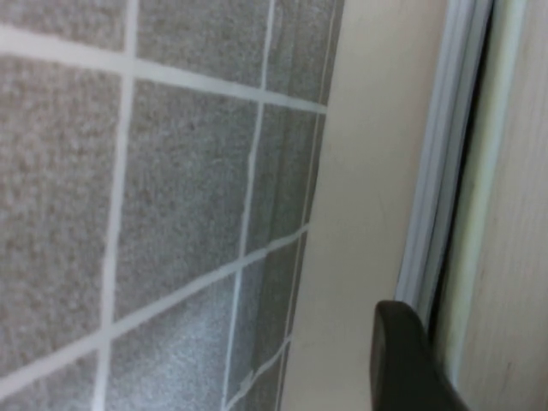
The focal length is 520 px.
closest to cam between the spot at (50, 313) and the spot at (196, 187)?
the spot at (50, 313)
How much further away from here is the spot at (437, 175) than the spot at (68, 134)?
76 mm
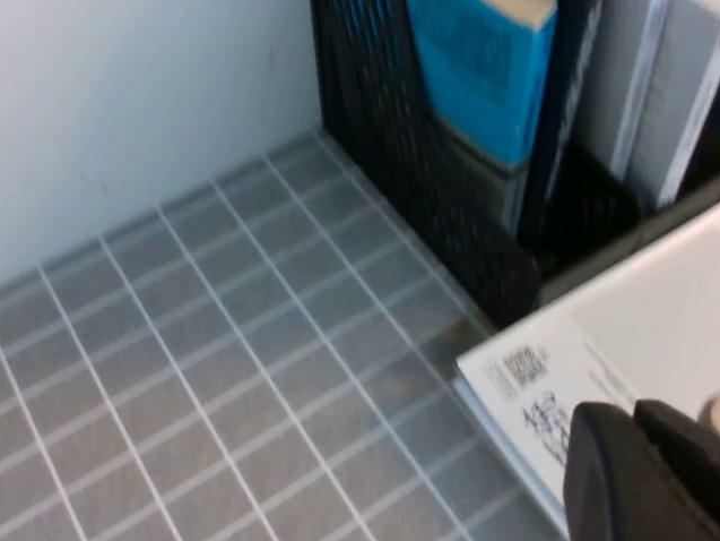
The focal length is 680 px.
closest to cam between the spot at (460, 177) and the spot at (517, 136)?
the spot at (517, 136)
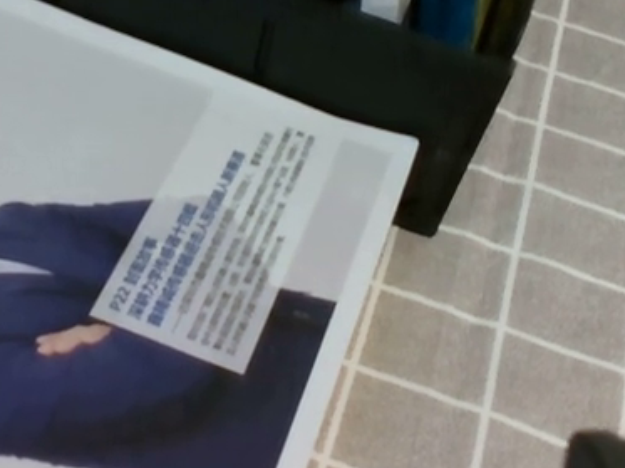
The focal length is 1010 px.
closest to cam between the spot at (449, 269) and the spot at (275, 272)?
the spot at (275, 272)
